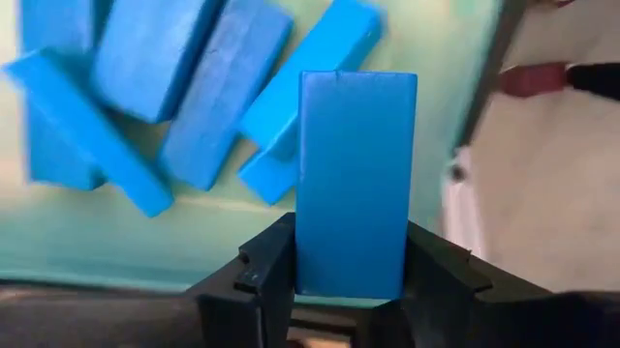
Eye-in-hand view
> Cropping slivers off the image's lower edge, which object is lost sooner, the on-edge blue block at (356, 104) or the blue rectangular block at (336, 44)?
the on-edge blue block
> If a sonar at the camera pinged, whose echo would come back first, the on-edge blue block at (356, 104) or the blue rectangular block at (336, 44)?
the on-edge blue block
